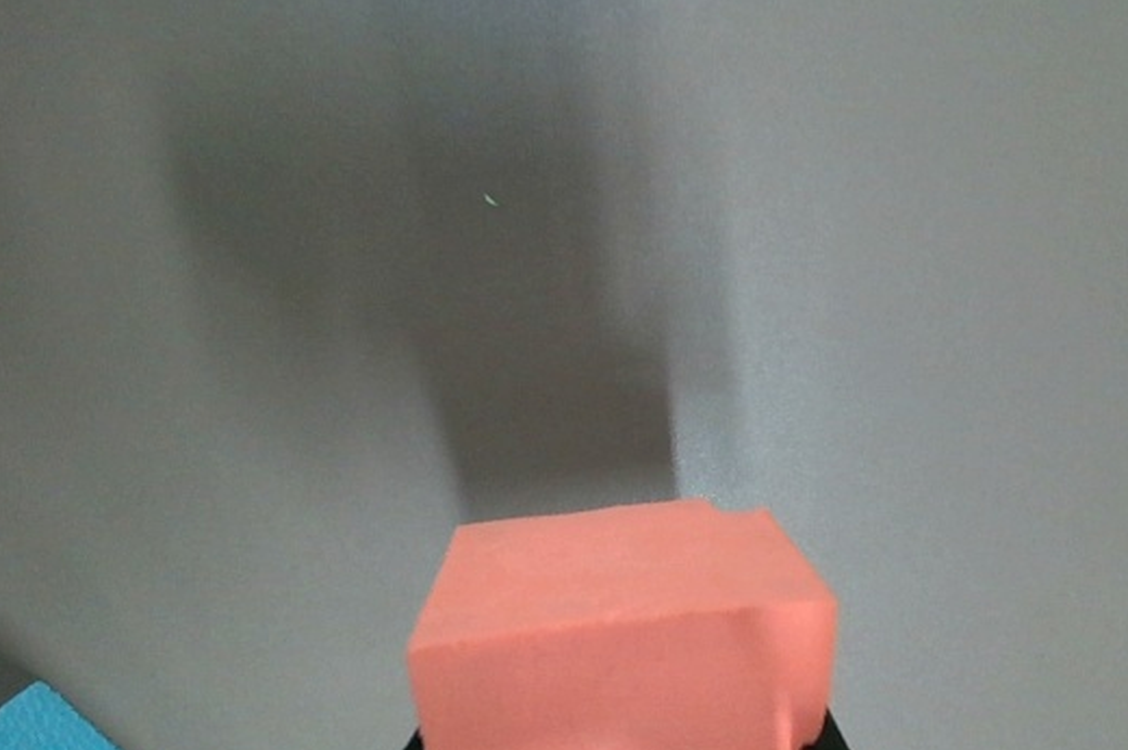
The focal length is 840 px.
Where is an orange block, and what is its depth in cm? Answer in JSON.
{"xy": [621, 664], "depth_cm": 12.1}
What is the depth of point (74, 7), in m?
0.215
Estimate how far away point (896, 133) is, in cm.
25.0
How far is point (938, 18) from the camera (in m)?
0.245
